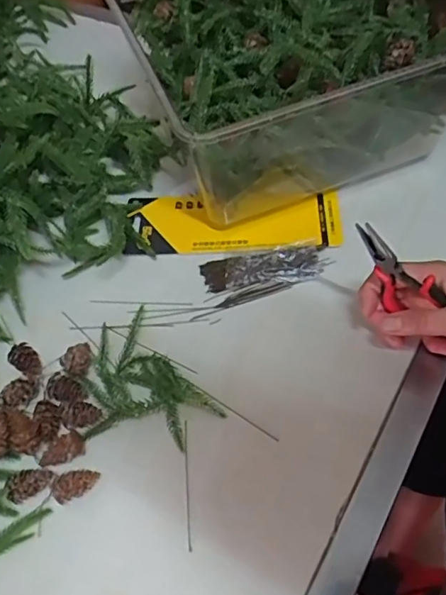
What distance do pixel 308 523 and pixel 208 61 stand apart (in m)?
0.419

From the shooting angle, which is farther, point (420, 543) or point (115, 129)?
point (420, 543)

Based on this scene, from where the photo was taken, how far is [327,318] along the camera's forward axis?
0.486 m

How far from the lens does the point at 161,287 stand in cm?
51.8

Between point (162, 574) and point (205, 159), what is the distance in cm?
34.7

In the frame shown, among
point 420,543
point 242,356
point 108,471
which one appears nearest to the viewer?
point 108,471

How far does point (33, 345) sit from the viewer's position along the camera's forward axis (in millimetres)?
495

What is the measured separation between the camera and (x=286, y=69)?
525 millimetres

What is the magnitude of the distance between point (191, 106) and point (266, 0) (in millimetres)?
173

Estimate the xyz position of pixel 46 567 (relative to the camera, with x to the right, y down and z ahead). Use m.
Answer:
(-0.131, 0.200, 0.386)

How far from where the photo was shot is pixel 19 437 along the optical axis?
41.2cm

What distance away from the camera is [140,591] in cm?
37.8

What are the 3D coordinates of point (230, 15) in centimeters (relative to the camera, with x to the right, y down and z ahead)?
(0.8, -28.3, 54.3)

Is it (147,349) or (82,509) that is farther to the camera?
(147,349)

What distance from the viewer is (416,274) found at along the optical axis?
0.427m

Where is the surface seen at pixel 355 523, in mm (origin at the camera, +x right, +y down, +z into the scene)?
(97, 166, 390)

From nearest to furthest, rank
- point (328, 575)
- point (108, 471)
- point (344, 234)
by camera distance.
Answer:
1. point (328, 575)
2. point (108, 471)
3. point (344, 234)

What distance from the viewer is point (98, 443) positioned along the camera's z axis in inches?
17.14

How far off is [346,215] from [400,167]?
0.077m

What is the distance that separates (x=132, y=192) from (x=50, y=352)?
200mm

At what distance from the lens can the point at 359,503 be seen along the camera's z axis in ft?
1.301

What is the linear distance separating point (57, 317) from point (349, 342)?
27.5 centimetres

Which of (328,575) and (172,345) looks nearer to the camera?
(328,575)
